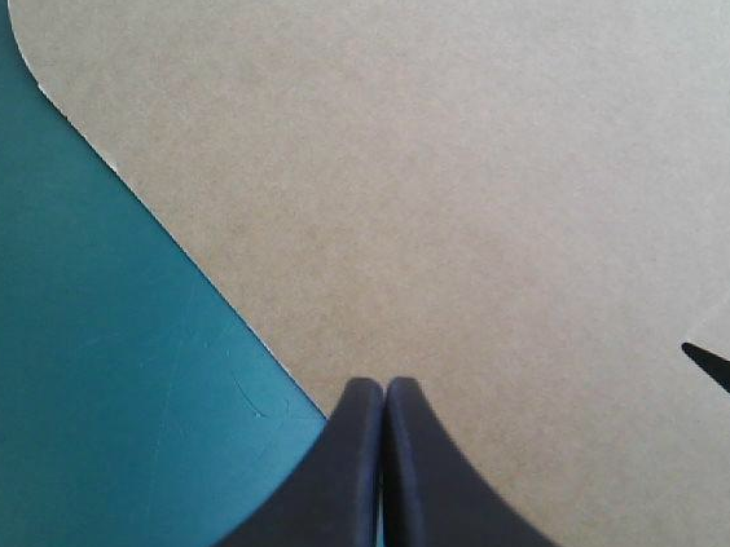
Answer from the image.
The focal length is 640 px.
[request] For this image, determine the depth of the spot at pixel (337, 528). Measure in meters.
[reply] 0.073 m
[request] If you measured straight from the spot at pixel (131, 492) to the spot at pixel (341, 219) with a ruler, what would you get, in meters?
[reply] 0.124 m
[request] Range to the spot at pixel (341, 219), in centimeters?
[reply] 25.9 cm
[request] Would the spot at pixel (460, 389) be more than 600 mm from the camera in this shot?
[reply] Nope
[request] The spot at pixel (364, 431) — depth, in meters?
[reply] 0.097 m
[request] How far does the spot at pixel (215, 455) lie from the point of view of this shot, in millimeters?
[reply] 224 mm
